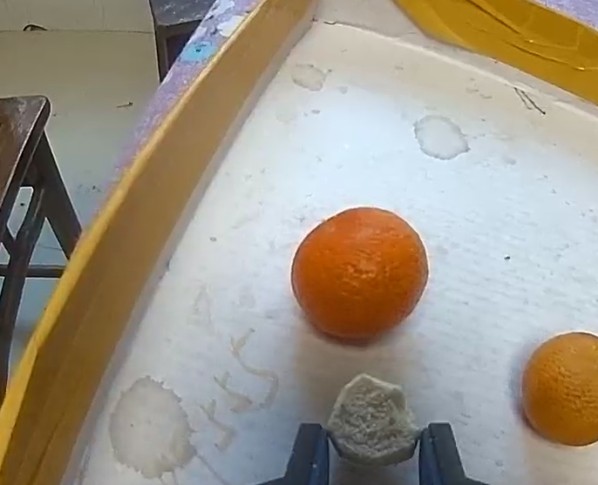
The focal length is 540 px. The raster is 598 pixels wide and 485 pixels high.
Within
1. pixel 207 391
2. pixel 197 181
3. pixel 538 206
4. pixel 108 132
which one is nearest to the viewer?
pixel 207 391

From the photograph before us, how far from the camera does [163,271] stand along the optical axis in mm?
151

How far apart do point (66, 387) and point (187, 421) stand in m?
0.04

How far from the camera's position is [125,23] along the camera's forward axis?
148.1 centimetres

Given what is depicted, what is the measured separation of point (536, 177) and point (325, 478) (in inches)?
5.87

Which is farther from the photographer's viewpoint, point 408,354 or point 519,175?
point 519,175

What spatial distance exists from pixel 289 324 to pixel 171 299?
34mm

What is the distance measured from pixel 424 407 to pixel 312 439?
0.139 ft

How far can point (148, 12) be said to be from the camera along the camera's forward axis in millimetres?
1440

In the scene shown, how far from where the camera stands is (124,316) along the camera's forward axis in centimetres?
13.1

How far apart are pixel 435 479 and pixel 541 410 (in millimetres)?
50

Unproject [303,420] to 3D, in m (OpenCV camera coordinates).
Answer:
(0.001, 0.046, 0.133)

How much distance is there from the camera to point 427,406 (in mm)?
139

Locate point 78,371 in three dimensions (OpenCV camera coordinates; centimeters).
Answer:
(-5.0, 2.7, 11.1)

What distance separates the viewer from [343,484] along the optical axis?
0.408 ft

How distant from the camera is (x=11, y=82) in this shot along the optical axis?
4.494 ft

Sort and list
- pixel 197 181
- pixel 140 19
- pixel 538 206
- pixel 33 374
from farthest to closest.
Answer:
pixel 140 19 → pixel 538 206 → pixel 197 181 → pixel 33 374

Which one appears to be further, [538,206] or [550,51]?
[550,51]

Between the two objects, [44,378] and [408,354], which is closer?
[44,378]

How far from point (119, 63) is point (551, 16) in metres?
1.43

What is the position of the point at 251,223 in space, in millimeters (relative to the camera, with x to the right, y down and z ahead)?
(-15, -6, 166)

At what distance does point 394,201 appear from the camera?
0.18 meters

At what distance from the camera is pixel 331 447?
0.13 meters
